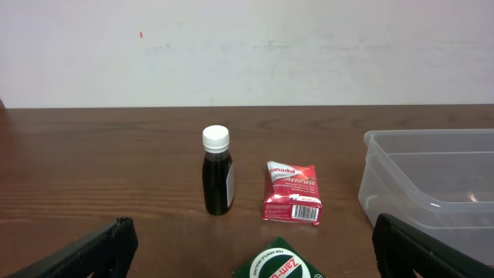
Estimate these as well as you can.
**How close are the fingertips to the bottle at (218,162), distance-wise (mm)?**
191

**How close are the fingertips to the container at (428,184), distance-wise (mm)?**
345

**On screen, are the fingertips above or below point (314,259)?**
above

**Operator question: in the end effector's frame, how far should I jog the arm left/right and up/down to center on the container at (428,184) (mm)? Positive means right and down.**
[244, 131]

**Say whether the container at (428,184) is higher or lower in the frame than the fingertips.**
higher

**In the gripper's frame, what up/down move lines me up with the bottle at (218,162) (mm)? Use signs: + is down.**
76

